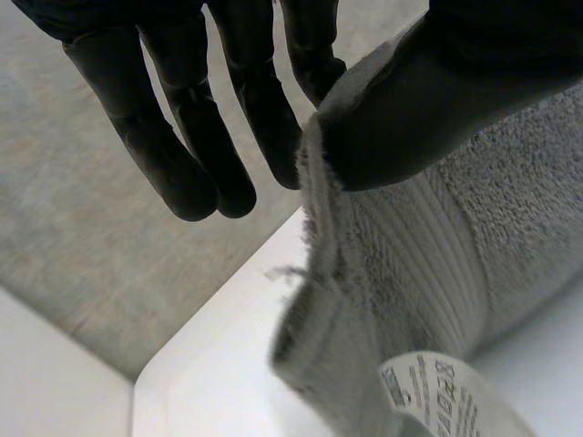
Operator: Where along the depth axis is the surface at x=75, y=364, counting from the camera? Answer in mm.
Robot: I'd say 567 millimeters.
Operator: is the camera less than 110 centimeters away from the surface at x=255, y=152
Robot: yes
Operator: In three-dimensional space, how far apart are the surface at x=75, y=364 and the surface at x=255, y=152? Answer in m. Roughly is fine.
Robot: The distance is about 0.48 meters.
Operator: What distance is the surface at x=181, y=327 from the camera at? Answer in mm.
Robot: The depth is 688 millimeters.
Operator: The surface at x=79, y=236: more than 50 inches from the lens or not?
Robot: no
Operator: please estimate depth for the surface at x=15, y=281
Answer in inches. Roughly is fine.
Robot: Estimated at 23 inches.
